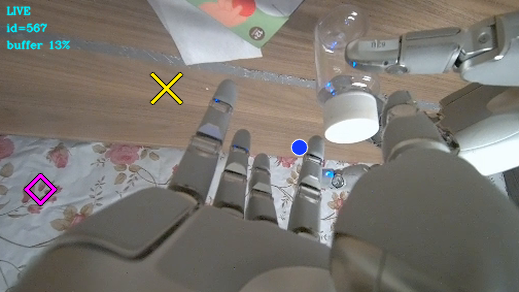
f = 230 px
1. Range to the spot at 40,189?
Around 0.485 metres.
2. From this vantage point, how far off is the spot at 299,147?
Somewhere near 0.560 metres.
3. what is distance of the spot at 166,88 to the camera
I'd say 0.383 metres.
